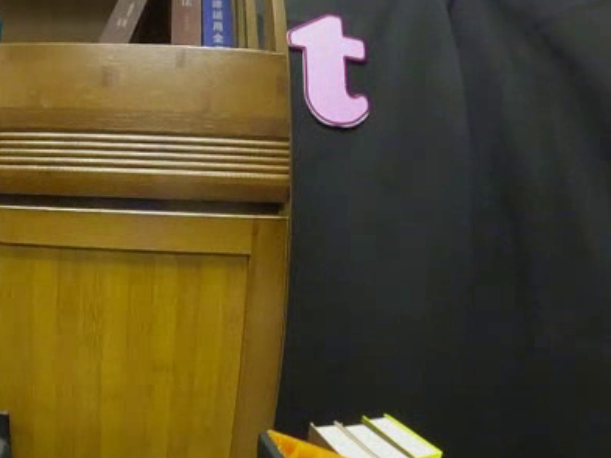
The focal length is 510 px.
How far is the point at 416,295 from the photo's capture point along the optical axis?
46.42 inches

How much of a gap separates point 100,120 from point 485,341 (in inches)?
43.43

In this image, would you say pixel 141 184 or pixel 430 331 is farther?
pixel 430 331

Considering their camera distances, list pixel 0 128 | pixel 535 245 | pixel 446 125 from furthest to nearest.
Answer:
pixel 446 125
pixel 535 245
pixel 0 128

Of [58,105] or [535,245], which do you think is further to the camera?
[535,245]

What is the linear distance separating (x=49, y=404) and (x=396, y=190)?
96.1 cm

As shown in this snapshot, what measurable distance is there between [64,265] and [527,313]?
1.045 meters

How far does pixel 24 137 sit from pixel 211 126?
163 mm

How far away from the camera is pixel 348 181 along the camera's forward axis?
3.712ft

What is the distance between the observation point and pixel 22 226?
353 mm

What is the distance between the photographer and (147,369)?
0.391 m

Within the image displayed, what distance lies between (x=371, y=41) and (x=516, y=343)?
35.18 inches

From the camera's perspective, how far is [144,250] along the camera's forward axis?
1.274 ft

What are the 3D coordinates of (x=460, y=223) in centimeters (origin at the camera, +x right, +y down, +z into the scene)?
(40.2, -1.2, 124.0)

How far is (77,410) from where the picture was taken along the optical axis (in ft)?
1.213

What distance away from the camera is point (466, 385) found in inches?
47.00

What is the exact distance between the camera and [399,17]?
1.247 meters

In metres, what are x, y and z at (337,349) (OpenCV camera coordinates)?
(0.084, 0.304, 1.105)

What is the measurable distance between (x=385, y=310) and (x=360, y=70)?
0.640 m

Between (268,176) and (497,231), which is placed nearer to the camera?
(268,176)

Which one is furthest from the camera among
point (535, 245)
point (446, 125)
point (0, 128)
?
point (446, 125)

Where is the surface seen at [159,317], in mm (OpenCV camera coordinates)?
(-117, 84, 394)

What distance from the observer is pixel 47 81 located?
37.0cm
